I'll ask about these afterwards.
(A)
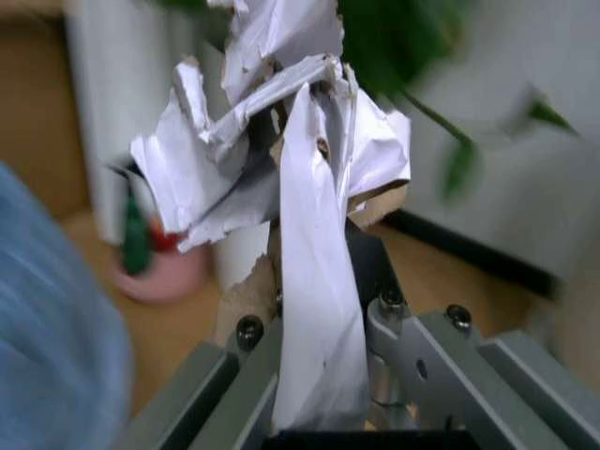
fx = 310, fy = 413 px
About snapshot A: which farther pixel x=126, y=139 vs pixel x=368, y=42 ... pixel x=126, y=139
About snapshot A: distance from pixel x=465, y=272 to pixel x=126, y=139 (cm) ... 95
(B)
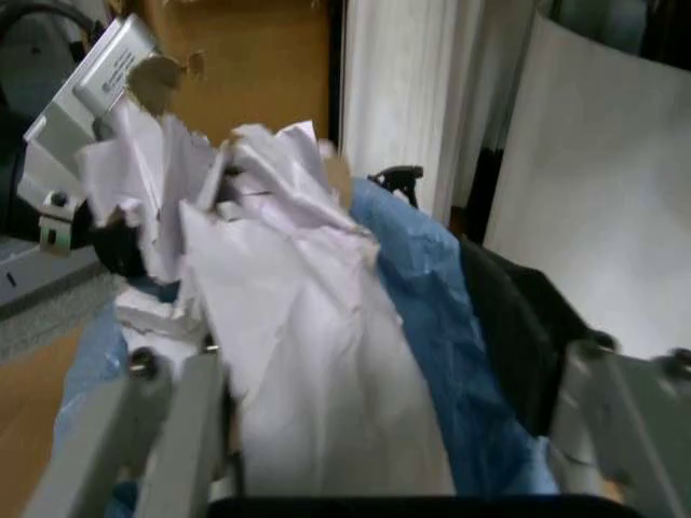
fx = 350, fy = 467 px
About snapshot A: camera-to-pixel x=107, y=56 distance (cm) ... 63
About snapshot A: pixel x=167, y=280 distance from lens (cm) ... 70
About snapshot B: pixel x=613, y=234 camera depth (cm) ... 39
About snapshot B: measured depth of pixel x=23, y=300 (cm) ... 64
